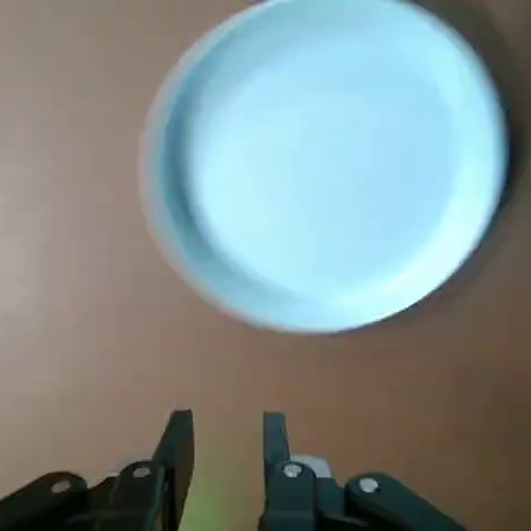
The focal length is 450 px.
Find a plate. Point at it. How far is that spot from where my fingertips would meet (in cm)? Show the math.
Where the fingertips would meet: pixel (229, 432), depth ≈ 15.6 cm
Plate: pixel (328, 159), depth ≈ 24.0 cm
Forward = object depth - fingertip depth = 24.0 - 15.6 = 8.4 cm
Right of the fingertips ≈ 4.9 cm
Down from the fingertips ≈ -11.8 cm
Distance = sqrt(forward^2 + right^2 + down^2) = sqrt(8.4^2 + 4.9^2 + (-11.8)^2) = 15.3 cm
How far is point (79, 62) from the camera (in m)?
0.225
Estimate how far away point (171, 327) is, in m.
0.305
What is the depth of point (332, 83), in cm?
22.1
